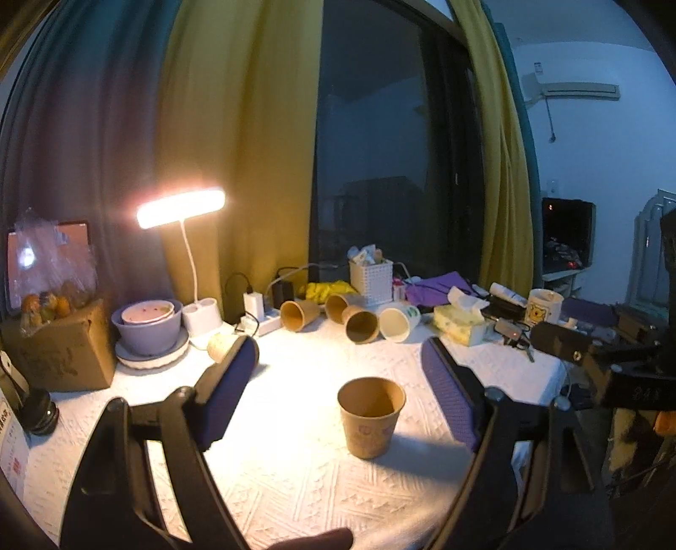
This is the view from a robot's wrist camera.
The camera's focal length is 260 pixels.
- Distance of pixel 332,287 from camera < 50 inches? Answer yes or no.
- Yes.
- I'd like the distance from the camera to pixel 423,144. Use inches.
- 47.2 inches.
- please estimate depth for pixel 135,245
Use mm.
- 436 millimeters.
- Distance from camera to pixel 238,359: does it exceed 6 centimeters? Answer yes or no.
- Yes.
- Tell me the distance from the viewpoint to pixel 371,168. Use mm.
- 1070 millimeters.
